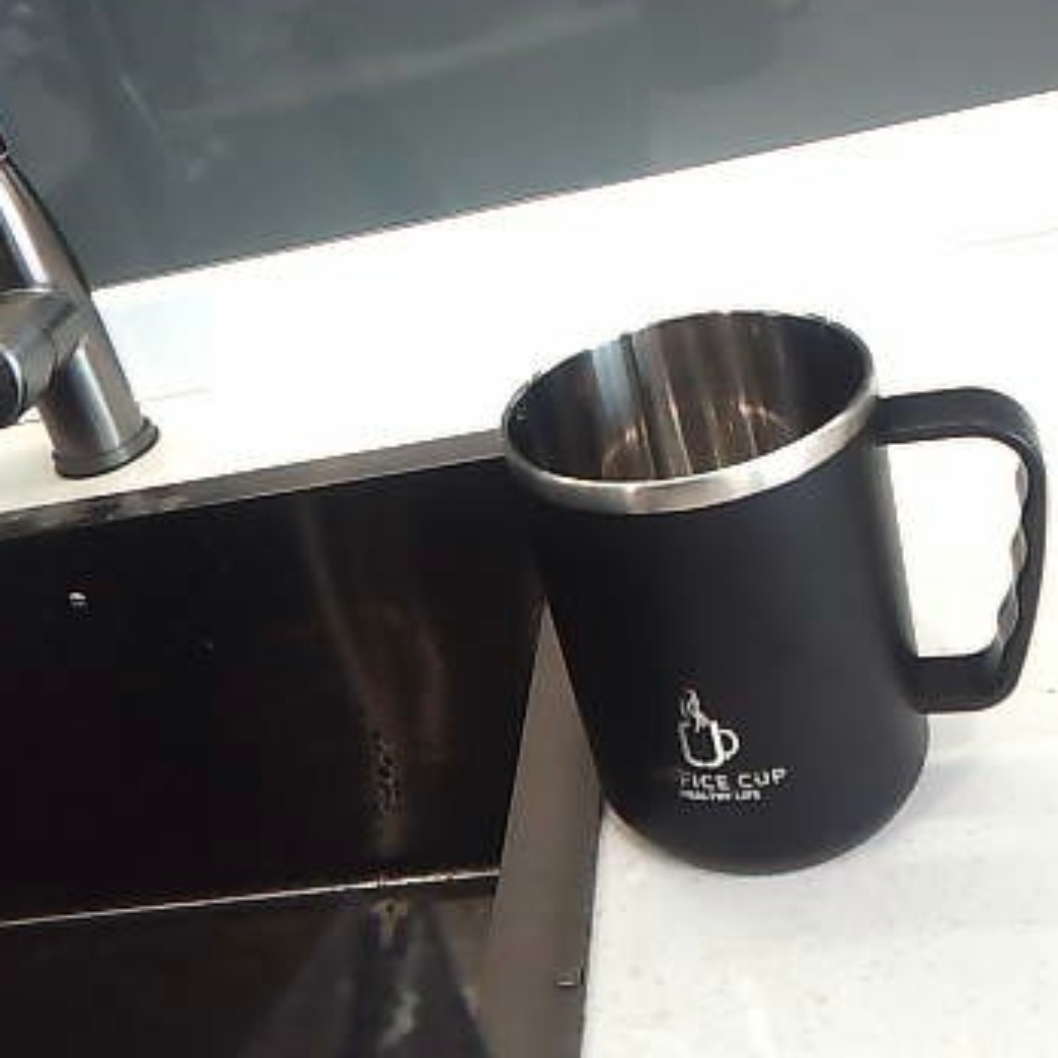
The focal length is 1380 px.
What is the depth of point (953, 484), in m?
0.445
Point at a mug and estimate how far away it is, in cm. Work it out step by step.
Location: (785, 682)
Edge pixels: (732, 314), (881, 822)
Apparent size = √((881 - 732)² + (822 - 314)²) = 529 px
True size ≈ 12.2 cm
Depth = focal length × true size / apparent size = 1380 × 12.2 / 529 = 31.8 cm
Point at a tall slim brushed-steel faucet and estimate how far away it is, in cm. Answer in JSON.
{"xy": [34, 348], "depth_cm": 56.0}
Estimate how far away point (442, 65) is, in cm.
61.2
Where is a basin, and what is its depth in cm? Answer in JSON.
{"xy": [50, 828], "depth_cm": 62.7}
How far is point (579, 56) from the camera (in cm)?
60.4
